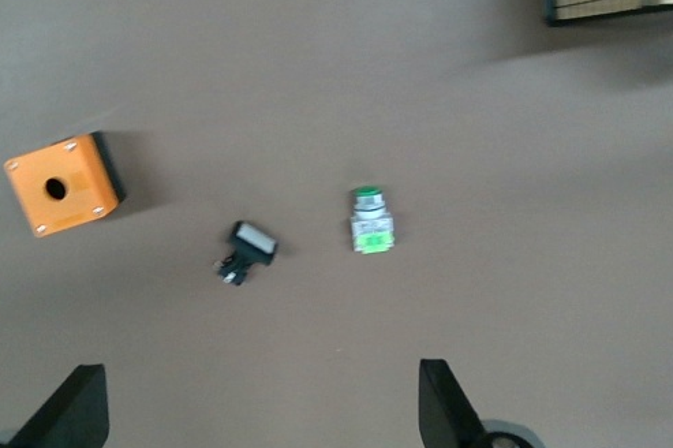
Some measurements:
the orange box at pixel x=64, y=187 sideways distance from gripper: left by 21.2 cm
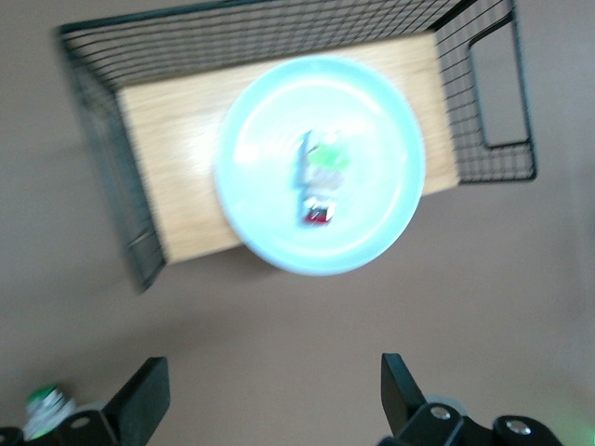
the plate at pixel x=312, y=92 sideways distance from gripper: right by 2.1 cm
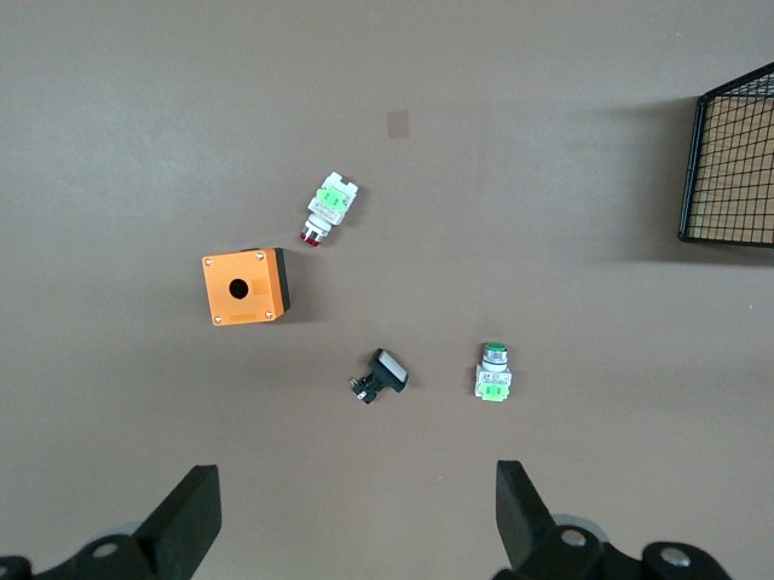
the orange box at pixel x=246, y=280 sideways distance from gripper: left by 14.6 cm
